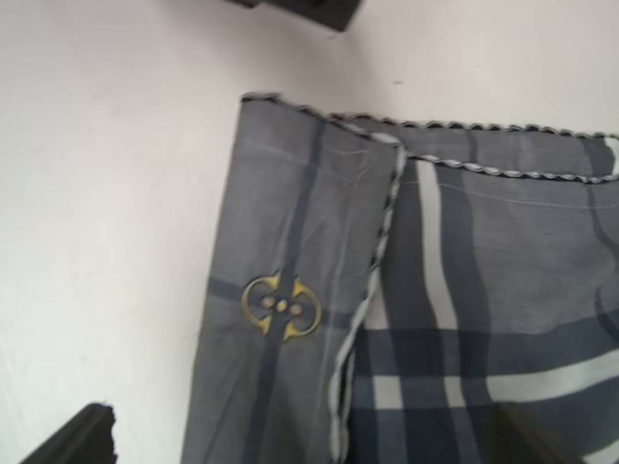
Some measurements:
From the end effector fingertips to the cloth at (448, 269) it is 0.171 m.
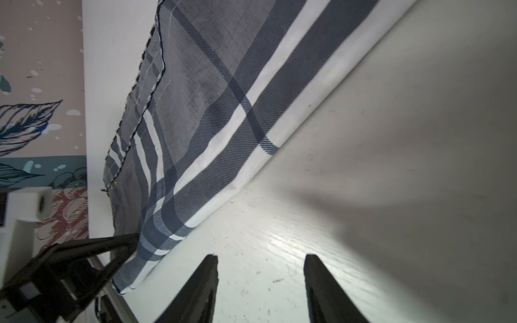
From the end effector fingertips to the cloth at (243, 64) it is 0.123 m.
